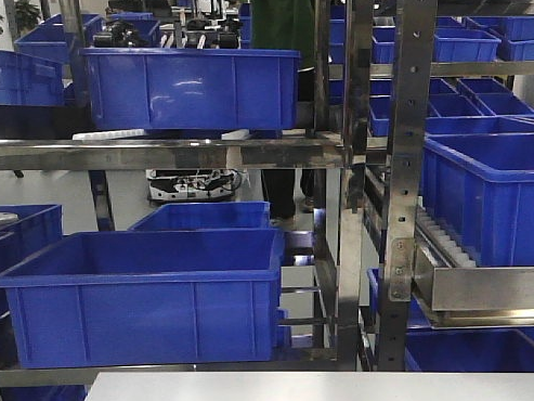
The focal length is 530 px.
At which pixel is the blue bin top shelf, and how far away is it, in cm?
(129, 88), 119.4 cm
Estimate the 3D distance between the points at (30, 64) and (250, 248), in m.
0.673
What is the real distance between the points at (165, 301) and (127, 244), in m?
0.378
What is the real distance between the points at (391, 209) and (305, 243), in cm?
82.6
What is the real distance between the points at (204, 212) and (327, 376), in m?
0.919
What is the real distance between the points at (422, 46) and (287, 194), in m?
2.266
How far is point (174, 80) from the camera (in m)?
1.180
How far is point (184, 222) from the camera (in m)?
1.648
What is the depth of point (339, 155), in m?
0.831
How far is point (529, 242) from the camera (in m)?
0.819
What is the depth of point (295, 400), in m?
0.806
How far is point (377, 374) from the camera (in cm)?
85.1
